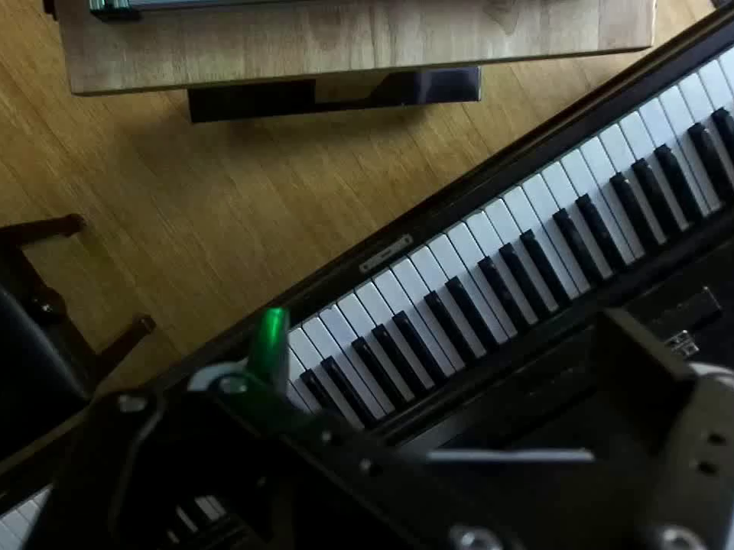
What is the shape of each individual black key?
Each black key is a long, narrow rectangular bar.

Hey, which is nearer the camera, pixel x=546, y=325 or pixel x=233, y=289?
pixel x=546, y=325

Pixel x=239, y=158 or pixel x=566, y=357: which one is farther away from the camera?
pixel x=239, y=158

Which lies at the greater depth: pixel x=28, y=315 or the wooden tabletop near x=359, y=37?
pixel x=28, y=315

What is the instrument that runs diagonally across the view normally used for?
It is normally used for playing music.

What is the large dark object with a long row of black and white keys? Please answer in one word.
Piano.

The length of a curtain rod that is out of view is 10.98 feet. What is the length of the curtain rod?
The length of the curtain rod is 10.98 feet.

